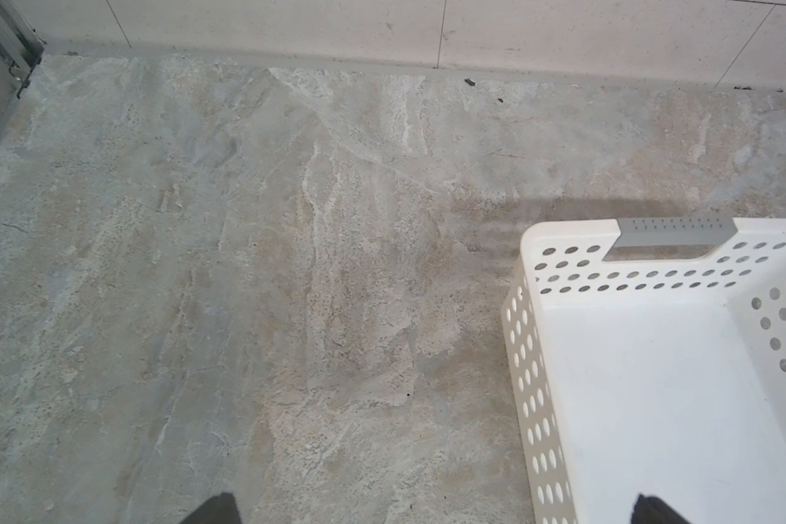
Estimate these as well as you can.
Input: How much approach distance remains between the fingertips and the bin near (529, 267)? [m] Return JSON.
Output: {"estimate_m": 0.14}
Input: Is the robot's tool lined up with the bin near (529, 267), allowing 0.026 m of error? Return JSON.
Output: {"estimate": false}
